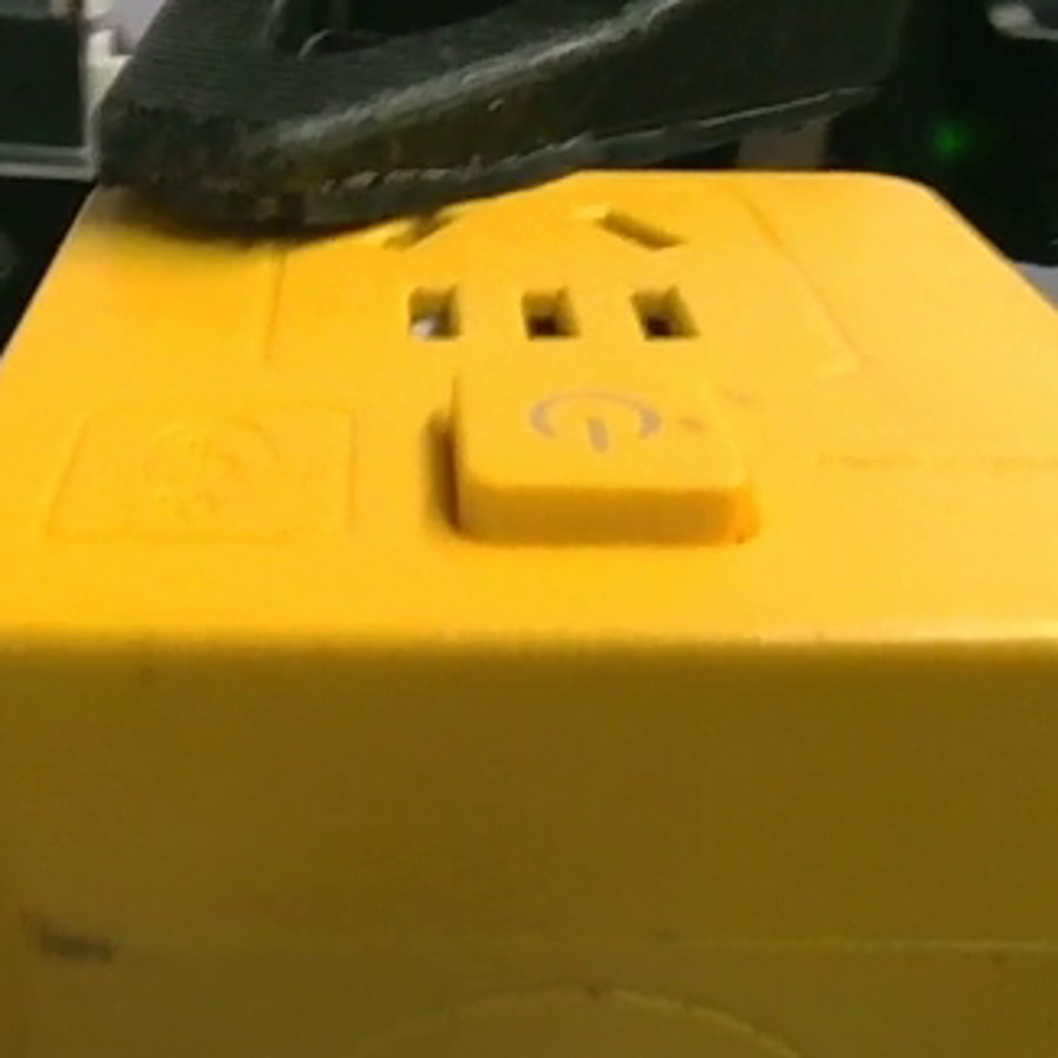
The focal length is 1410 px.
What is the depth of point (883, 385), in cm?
6.9
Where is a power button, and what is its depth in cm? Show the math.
Location: (597, 460)
Edges: (454, 454), (740, 454)
Size in the image = 740 - 454 = 286 px
Actual size ~ 1.2 cm
Depth = focal length * actual size / size in the image = 1410 * 1.2 / 286 = 5.9 cm
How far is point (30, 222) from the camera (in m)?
0.182
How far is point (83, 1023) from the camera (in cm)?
6.5
